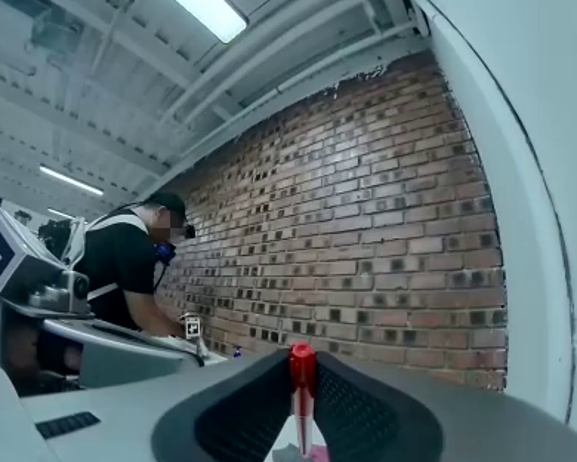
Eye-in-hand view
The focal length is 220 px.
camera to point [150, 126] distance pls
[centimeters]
246.5cm
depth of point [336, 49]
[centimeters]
143.7cm
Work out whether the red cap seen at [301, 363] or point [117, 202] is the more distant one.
Point [117, 202]
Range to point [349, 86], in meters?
1.225m
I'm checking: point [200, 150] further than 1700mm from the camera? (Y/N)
Y
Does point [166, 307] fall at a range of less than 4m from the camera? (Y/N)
Y
